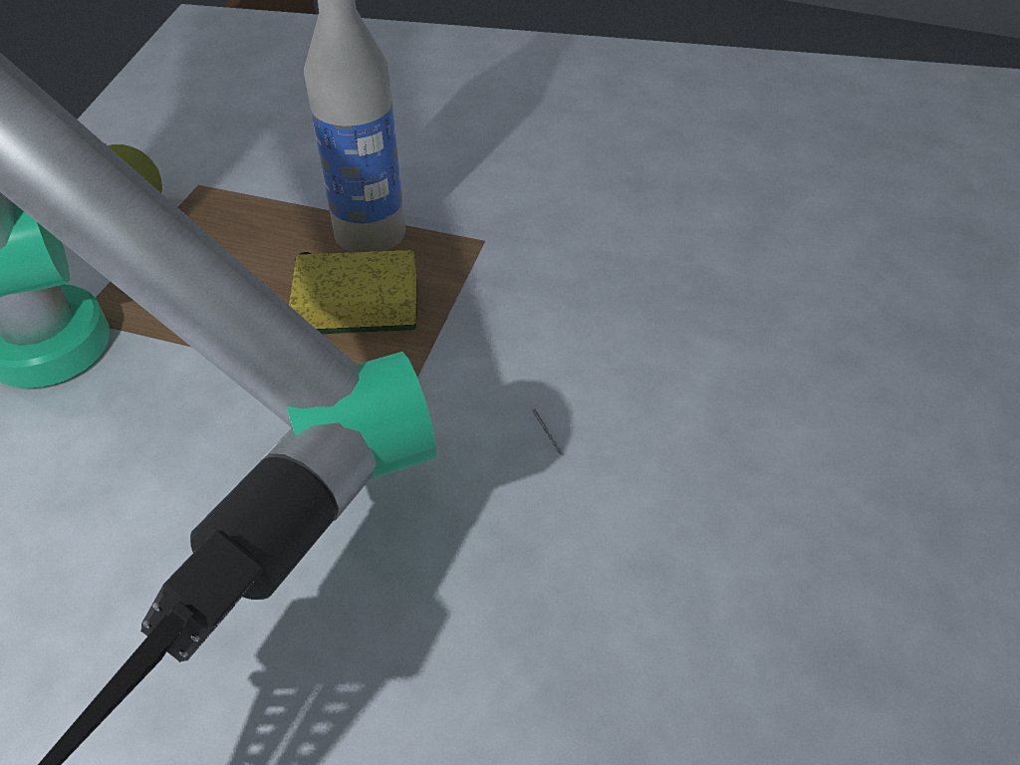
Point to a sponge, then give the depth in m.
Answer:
(356, 291), 0.790 m

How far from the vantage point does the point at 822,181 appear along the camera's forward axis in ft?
3.205

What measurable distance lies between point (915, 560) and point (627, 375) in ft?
0.913

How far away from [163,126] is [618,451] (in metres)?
0.715

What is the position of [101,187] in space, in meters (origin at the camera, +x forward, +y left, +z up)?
(0.502, 0.241, 0.115)

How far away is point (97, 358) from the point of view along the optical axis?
2.555 ft

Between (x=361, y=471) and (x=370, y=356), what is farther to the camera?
(x=370, y=356)

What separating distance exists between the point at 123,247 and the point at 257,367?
10.6 cm

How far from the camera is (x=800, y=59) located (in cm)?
116.5

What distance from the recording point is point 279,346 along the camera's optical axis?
552mm

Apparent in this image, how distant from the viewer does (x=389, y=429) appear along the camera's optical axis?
576mm

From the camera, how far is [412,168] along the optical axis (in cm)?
98.9

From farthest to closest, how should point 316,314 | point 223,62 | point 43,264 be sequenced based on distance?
point 223,62
point 316,314
point 43,264

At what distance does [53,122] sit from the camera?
1.621 feet

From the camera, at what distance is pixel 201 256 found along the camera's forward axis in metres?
0.531

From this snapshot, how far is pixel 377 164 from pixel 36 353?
0.345m

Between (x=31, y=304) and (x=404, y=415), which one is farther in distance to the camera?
(x=31, y=304)

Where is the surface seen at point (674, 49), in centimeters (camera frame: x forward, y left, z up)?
(118.1, -22.8, 46.2)
